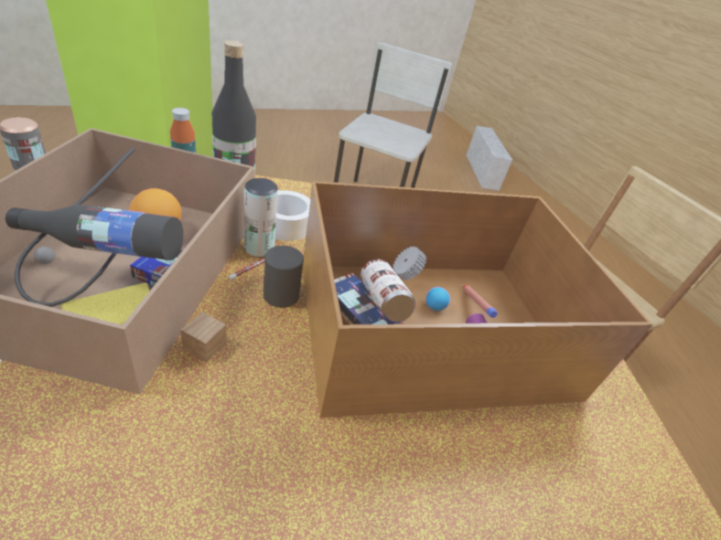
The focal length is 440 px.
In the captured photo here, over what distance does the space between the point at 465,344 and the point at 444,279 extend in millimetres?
319

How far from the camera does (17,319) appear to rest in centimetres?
48.8

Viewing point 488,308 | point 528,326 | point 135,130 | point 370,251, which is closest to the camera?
point 528,326

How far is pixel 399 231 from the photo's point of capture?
765 millimetres

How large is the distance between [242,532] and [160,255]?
346mm

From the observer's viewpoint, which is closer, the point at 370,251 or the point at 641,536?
the point at 641,536

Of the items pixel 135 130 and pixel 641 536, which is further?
pixel 135 130

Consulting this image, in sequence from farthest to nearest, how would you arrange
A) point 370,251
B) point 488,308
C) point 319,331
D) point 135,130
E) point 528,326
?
point 135,130, point 370,251, point 488,308, point 319,331, point 528,326

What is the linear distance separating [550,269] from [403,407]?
353 mm

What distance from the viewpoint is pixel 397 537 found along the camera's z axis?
47.2 cm

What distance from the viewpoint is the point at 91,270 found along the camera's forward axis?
0.68 m

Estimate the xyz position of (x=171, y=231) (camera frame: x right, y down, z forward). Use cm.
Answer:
(-25.3, -5.1, 59.2)

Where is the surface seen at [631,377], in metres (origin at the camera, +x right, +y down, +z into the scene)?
(0.439, 0.175, 0.715)

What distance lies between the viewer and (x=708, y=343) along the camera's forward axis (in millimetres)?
2284

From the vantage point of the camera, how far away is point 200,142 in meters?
2.36

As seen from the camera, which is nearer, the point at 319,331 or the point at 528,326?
the point at 528,326

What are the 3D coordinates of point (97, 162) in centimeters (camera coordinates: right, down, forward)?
(-48.5, -19.9, 81.5)

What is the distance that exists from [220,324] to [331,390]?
18.4cm

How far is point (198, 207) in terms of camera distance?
2.776ft

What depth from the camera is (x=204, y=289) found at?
67.8 centimetres

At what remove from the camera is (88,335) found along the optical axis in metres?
0.49

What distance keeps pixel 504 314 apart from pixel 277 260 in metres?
0.40

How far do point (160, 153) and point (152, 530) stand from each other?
23.66 inches
